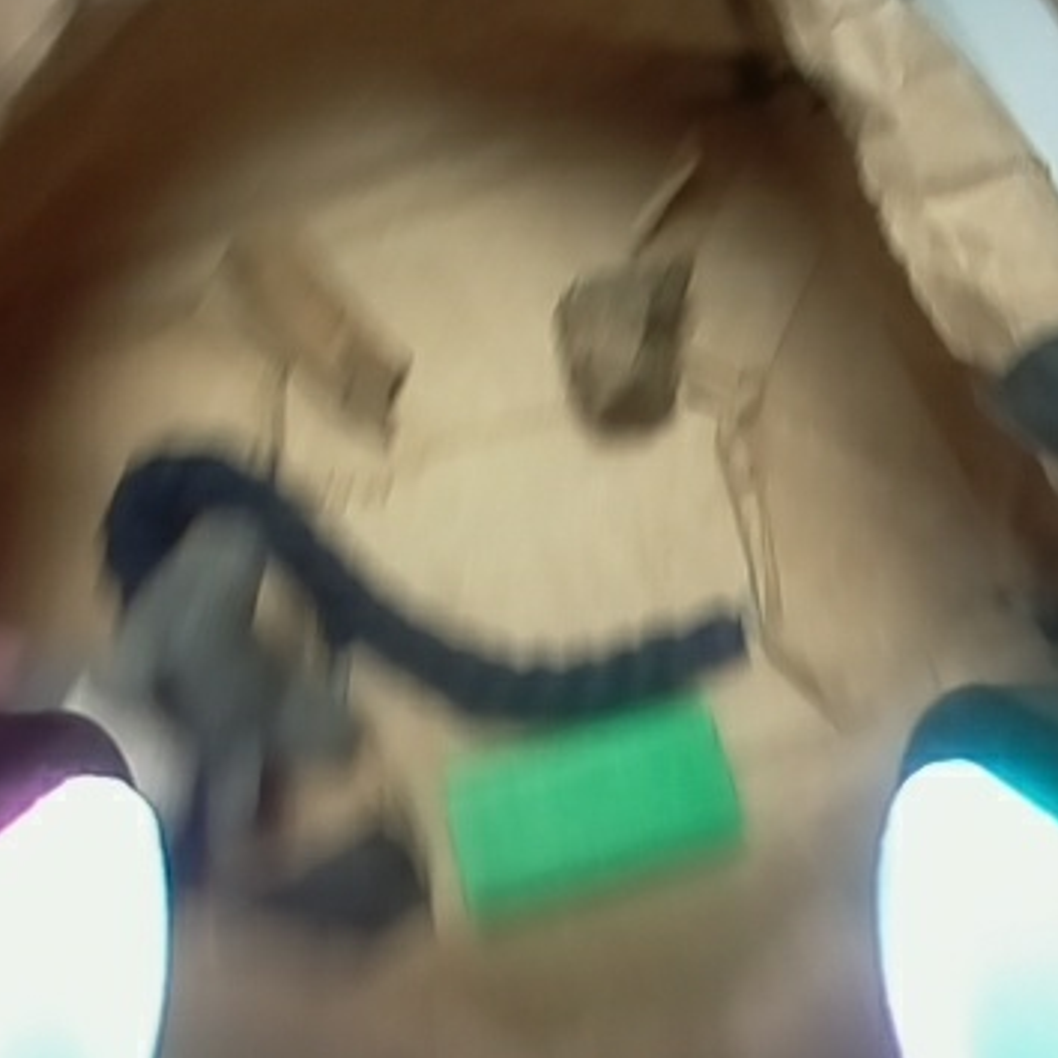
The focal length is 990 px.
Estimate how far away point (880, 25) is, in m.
0.15
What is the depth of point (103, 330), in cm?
26.2
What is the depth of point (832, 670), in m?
0.22
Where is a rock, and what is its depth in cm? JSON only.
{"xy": [623, 339], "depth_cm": 22.8}
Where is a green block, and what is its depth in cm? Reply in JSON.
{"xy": [593, 805], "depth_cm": 20.6}
